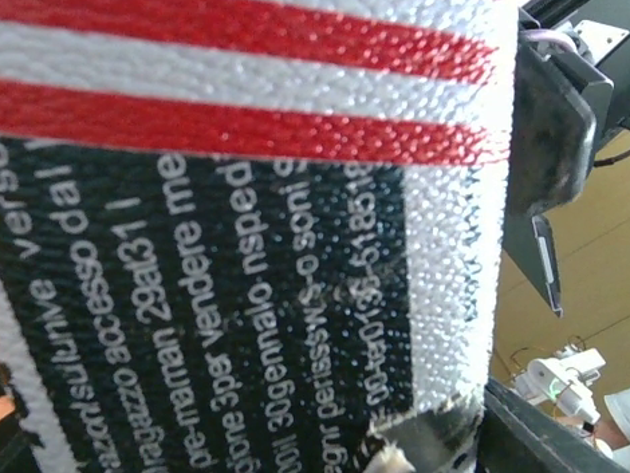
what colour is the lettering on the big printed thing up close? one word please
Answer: white
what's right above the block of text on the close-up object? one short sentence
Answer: a red stripe is right above the block of text.
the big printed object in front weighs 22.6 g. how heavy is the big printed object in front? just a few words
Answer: 22.6 g
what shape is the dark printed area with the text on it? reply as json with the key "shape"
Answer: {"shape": "rectangle"}
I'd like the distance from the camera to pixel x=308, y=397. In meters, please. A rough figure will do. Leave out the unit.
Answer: 0.06
